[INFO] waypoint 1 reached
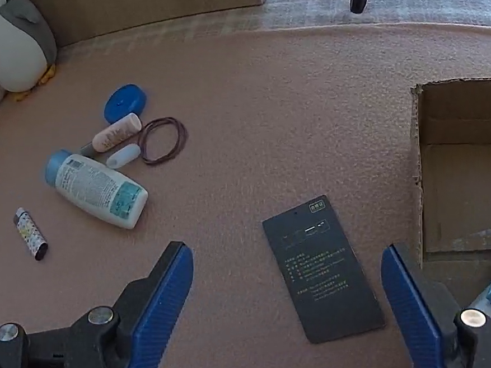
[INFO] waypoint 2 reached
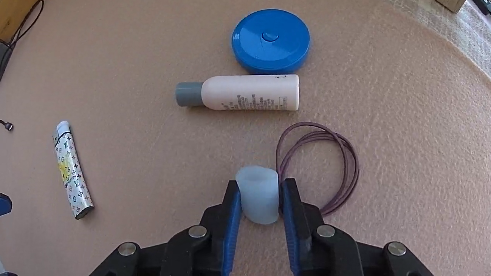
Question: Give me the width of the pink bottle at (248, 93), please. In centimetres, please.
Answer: Looks like 1.9 centimeters.

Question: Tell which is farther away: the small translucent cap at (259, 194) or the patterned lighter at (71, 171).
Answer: Looks like the patterned lighter.

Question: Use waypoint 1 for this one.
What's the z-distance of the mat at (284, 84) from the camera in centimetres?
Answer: Estimated at 30.3 centimeters.

